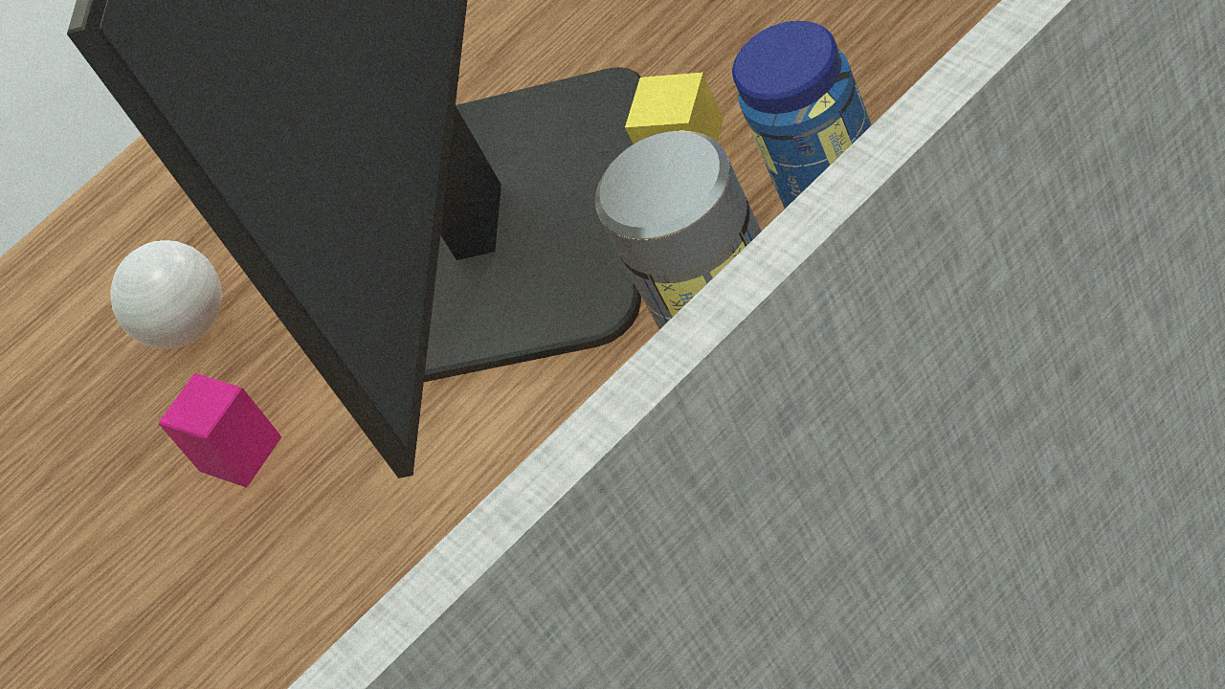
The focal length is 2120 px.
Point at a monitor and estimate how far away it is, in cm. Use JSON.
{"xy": [366, 180], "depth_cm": 106.2}
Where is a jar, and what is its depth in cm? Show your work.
Position in the image: (798, 102)
Edges: (750, 129), (855, 83)
Apparent size = sqrt((855 - 750)**2 + (129 - 83)**2) = 115 px
True size ~ 6.0 cm
Depth = focal length * true size / apparent size = 2120 * 6.0 / 115 = 110.6 cm
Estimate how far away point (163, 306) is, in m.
1.268
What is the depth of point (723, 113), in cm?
127.6
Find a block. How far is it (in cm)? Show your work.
Position in the image: (220, 430)
Edges: (177, 398), (265, 461)
Apparent size = sqrt((265 - 177)**2 + (461 - 398)**2) = 108 px
True size ~ 6.2 cm
Depth = focal length * true size / apparent size = 2120 * 6.2 / 108 = 121.7 cm
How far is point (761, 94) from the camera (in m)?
1.111
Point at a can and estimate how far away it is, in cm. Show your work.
Position in the image: (674, 216)
Edges: (617, 252), (739, 186)
Apparent size = sqrt((739 - 617)**2 + (252 - 186)**2) = 139 px
True size ~ 7.2 cm
Depth = focal length * true size / apparent size = 2120 * 7.2 / 139 = 109.8 cm
